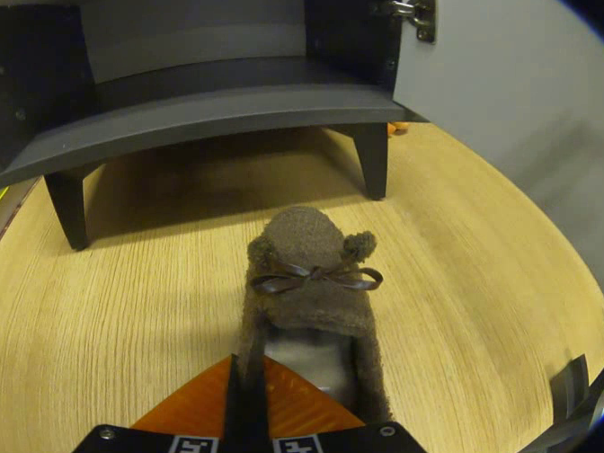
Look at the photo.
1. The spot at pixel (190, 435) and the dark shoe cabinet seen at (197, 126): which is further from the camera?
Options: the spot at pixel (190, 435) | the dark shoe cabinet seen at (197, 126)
the dark shoe cabinet seen at (197, 126)
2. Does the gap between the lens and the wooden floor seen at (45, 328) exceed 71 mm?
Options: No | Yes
Yes
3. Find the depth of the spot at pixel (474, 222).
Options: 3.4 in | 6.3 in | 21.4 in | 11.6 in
11.6 in
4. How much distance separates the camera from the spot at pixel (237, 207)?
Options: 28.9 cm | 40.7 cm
28.9 cm
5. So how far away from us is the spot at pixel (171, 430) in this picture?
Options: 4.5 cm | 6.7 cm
6.7 cm
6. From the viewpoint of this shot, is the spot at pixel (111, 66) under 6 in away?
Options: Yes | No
No
